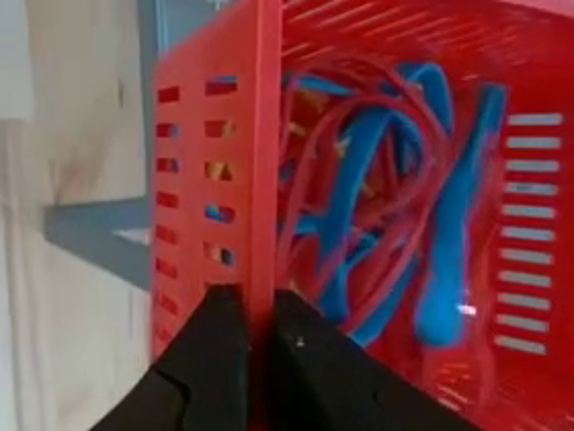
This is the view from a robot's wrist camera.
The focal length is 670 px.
[request] Need depth of the spot at pixel (187, 345) from the camera. (Unit: centimeters)
[reply] Approx. 8.1 cm.
[request] Relative to the camera, is the spot at pixel (458, 9) nearer than the spot at pixel (503, 64)?
[reply] Yes.
[request] depth of the spot at pixel (380, 288)
(Unit: centimeters)
[reply] Approx. 17.1 cm.
[request] Compute the depth of the spot at pixel (523, 312) in camera coordinates. (Unit: centimeters)
[reply] Approx. 20.3 cm.
[request] What's the camera's distance to the spot at pixel (384, 128)? (Unit: centimeters)
[reply] Approx. 17.0 cm.
[request] If you measured straight from the spot at pixel (523, 312) to the spot at pixel (187, 345) with a ruler, what would you get? (Unit: centimeters)
[reply] Approx. 14.6 cm.
[request] Is the spot at pixel (568, 239) less than 40 cm out from the lens?
[reply] Yes.
